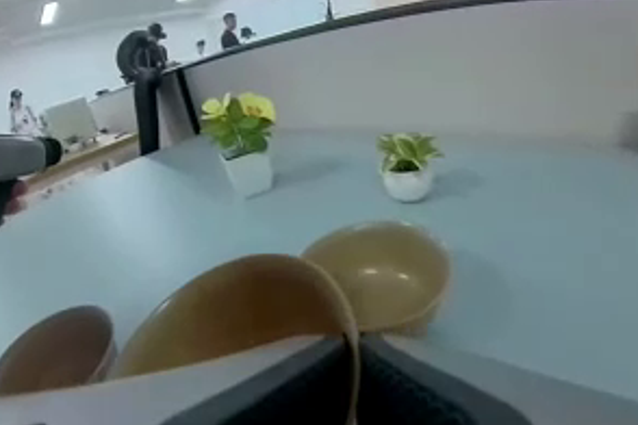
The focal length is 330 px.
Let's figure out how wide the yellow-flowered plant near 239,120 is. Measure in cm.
10.0 centimetres

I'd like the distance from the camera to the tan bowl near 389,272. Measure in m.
0.264 metres

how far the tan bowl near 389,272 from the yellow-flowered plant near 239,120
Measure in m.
0.304 metres

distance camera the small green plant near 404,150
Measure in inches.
14.8 inches

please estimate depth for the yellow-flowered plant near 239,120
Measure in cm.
43.9 centimetres

